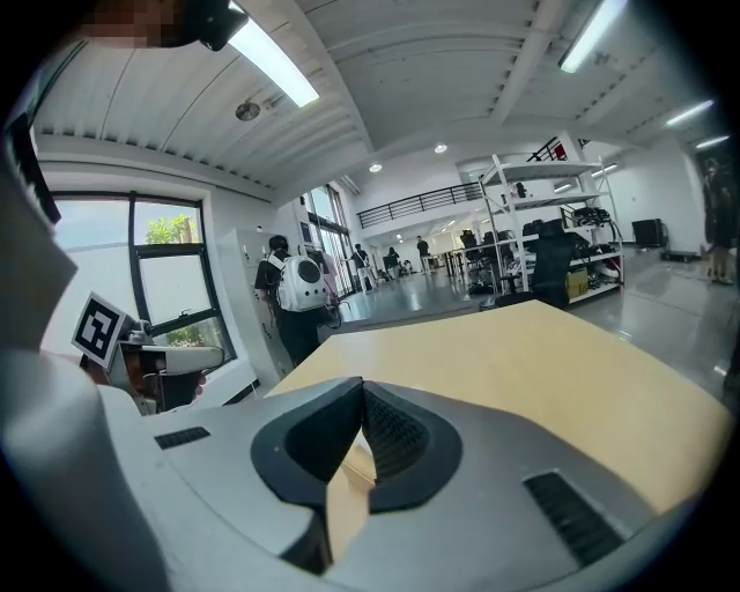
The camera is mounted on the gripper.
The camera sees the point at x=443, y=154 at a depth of 418 centimeters.
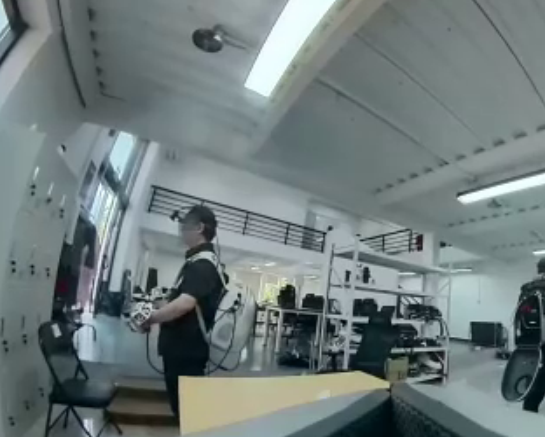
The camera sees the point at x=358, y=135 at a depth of 254 centimeters.
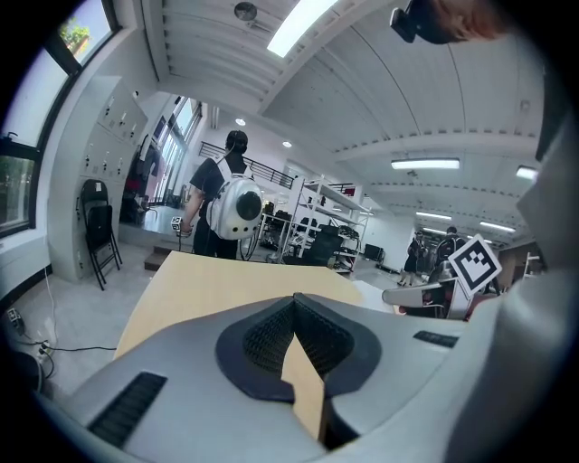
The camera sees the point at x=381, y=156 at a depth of 230 centimeters.
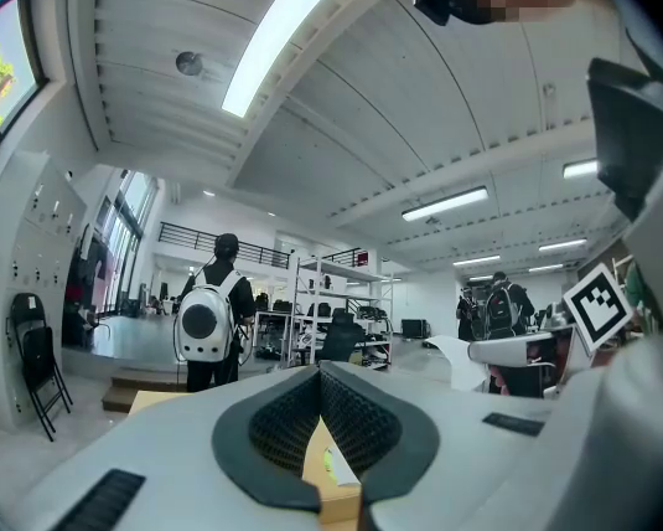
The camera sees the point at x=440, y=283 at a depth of 518 centimeters.
